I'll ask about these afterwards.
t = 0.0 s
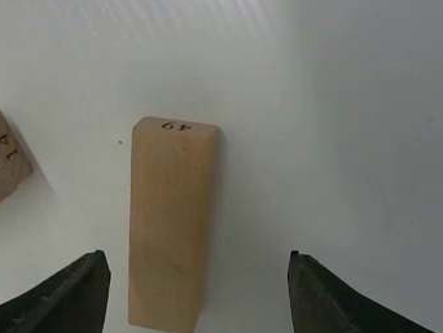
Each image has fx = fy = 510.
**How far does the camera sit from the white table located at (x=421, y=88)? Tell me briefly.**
Close to 151mm.

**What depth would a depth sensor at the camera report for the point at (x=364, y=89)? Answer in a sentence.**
The depth is 154mm.

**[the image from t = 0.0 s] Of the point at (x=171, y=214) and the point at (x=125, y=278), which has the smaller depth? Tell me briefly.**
The point at (x=171, y=214), I think.

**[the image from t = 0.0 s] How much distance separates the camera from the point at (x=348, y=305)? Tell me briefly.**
100mm.

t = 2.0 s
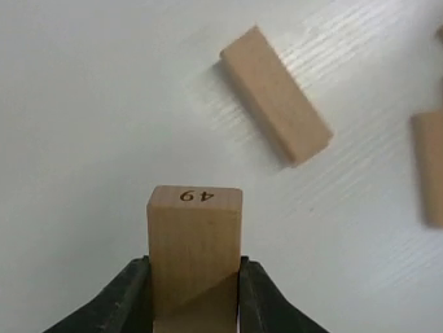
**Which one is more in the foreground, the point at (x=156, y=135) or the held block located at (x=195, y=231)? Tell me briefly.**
Going with the held block located at (x=195, y=231).

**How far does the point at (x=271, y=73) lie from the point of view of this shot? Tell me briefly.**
About 281mm.

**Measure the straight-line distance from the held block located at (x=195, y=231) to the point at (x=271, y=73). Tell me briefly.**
Looks like 167mm.

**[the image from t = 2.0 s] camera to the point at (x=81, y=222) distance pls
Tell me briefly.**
Close to 323mm.

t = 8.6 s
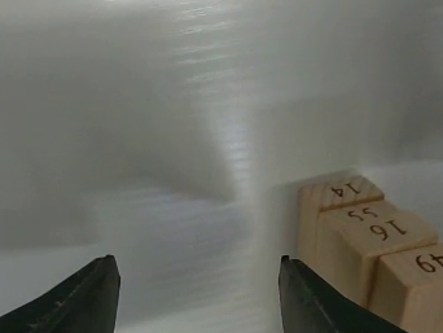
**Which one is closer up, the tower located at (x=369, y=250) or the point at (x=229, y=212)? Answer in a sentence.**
The nearer one is the tower located at (x=369, y=250).

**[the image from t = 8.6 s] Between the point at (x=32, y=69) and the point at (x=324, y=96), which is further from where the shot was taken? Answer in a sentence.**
The point at (x=324, y=96) is the farther one.

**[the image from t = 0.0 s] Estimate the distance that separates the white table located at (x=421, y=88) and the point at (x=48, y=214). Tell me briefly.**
Best guess: 134mm.

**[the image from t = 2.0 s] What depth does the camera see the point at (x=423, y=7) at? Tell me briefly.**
324mm or so.

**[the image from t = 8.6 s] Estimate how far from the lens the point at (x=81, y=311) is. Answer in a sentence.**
The camera is 111mm from the point at (x=81, y=311).

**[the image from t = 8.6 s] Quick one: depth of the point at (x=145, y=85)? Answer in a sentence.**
It's roughly 140mm from the lens.

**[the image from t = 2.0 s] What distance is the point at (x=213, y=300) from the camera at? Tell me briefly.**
139mm or so.

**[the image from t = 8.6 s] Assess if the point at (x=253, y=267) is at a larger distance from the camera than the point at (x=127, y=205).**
yes

